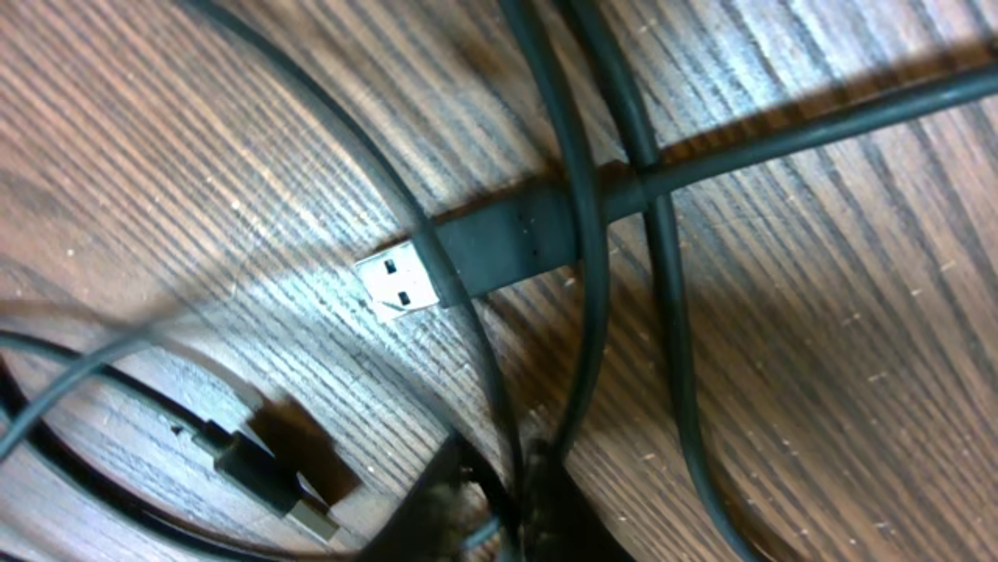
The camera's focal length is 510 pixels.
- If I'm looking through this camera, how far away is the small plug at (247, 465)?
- 11 cm
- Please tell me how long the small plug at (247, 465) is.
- 4 cm
